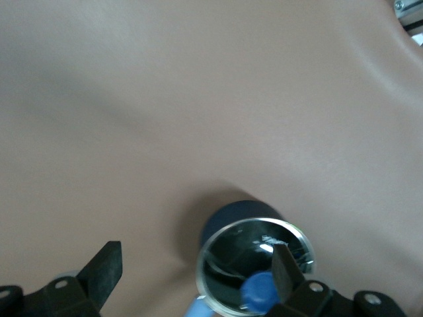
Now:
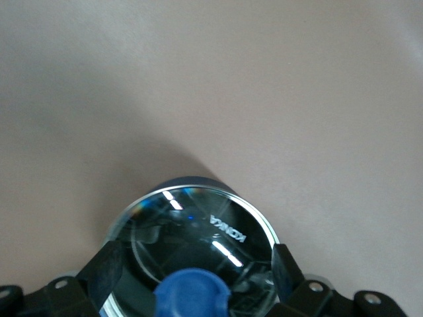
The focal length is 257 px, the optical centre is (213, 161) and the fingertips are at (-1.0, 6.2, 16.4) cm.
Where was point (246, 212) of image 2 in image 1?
[284, 229]
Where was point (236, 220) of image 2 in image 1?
[279, 234]
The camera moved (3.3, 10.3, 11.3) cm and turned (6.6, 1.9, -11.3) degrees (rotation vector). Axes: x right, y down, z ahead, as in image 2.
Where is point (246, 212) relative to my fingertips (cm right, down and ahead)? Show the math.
Same point in image 1: (284, 229)
Lens distortion: small
Corrected for the turn = (284, 229) rotated by (-6.6, -1.9, 11.3) degrees = (260, 273)
Parallax in y = 273 - 212 = 61 px
Pixels from centre = 273 - 161 = 112 px
Depth = (focal length * move down - pixels from centre * move ahead) / parallax = (257 * 10.3 - 112 * 11.3) / 61 = (2647.1 - 1265.6) / 61 = 1381.5 / 61 = 22.6 cm
Right of the camera = (x - centre x) * depth / focal length = (246 - 213) * 22.6 / 257 = 2.9 cm
Down from the camera = (y - centre y) * depth / focal length = (212 - 161) * 22.6 / 257 = 4.5 cm
From the fingertips = (right, down, depth) - fingertips = (2.9, 4.5, 22.6) - (-1.0, 6.2, 16.4) = (3.9, -1.7, 6.2) cm
Would the fingertips close on that exact spot? no
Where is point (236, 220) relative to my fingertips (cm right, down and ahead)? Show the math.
Same point in image 1: (279, 234)
Lens distortion: small
Corrected for the turn = (279, 234) rotated by (-6.6, -1.9, 11.3) degrees = (254, 278)
Parallax in y = 278 - 220 = 58 px
Pixels from centre = 278 - 161 = 117 px
Depth = (focal length * move down - pixels from centre * move ahead) / parallax = (257 * 10.3 - 117 * 11.3) / 58 = (2647.1 - 1322.1) / 58 = 1325 / 58 = 22.8 cm
Right of the camera = (x - centre x) * depth / focal length = (236 - 213) * 22.8 / 257 = 2.0 cm
Down from the camera = (y - centre y) * depth / focal length = (220 - 161) * 22.8 / 257 = 5.2 cm
From the fingertips = (right, down, depth) - fingertips = (2.0, 5.2, 22.8) - (-1.0, 6.2, 16.4) = (3.0, -1.0, 6.4) cm
Would the fingertips close on that exact spot? no
